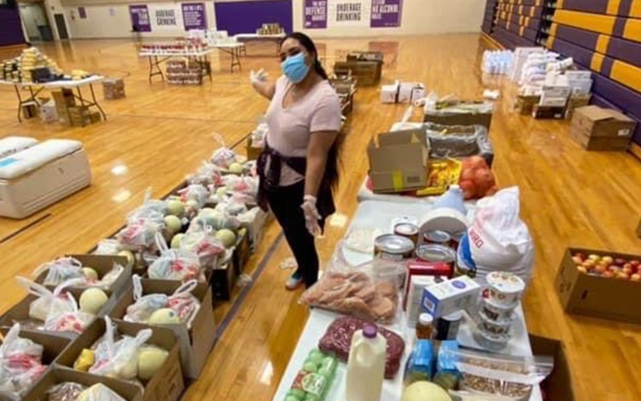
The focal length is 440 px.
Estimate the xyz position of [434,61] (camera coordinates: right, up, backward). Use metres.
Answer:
(2.57, 3.16, -10.93)

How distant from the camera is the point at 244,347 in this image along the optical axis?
2296mm

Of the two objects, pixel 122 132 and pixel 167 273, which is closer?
pixel 167 273

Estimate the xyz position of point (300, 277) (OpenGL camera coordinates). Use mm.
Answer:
(-139, -498, -2777)

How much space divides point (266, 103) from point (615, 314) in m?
6.11

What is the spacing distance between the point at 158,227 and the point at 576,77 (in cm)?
592

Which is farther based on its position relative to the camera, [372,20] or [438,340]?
[372,20]

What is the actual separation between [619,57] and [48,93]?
945cm

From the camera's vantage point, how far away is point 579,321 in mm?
2523

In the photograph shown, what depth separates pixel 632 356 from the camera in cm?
229

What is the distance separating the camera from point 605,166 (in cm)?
473

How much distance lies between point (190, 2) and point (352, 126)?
48.0ft

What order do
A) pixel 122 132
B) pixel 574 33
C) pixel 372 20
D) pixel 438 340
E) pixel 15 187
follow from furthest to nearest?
pixel 372 20, pixel 574 33, pixel 122 132, pixel 15 187, pixel 438 340

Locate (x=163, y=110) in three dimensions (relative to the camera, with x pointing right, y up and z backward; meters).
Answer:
(-2.61, 1.47, -7.22)

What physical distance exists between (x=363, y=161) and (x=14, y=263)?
134 inches

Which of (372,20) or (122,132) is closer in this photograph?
(122,132)

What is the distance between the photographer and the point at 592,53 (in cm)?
639

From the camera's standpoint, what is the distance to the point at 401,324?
4.42 ft

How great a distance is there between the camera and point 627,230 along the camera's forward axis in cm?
345

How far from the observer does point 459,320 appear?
123cm

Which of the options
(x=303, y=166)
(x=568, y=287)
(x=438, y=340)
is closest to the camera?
(x=438, y=340)

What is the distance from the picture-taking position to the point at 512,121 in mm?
6404

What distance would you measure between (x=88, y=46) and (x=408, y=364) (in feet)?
64.2
